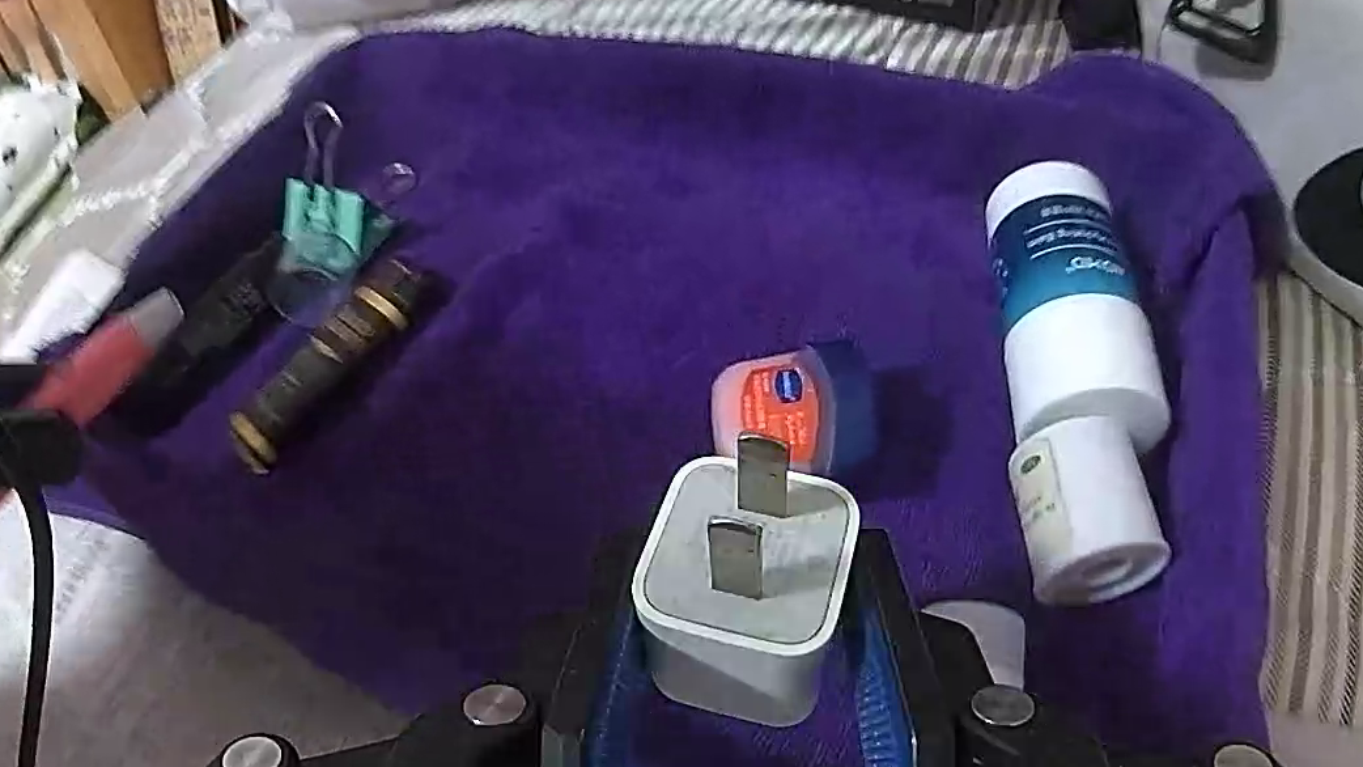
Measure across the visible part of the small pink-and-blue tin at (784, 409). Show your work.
Physical size ~ 3.7 cm
Edges: (709, 412), (876, 407)
Size in the image = sqrt((876 - 709)**2 + (412 - 407)**2) = 167 px
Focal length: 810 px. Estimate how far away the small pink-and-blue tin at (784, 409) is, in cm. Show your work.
Distance from the camera = focal length * physical size / size in the image = 810 * 3.7 / 167 = 17.9 cm
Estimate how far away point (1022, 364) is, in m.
0.173
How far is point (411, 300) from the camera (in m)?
0.223
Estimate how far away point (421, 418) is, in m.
0.206
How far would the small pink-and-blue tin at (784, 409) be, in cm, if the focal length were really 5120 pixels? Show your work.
Distance from the camera = focal length * physical size / size in the image = 5120 * 3.7 / 167 = 113.4 cm
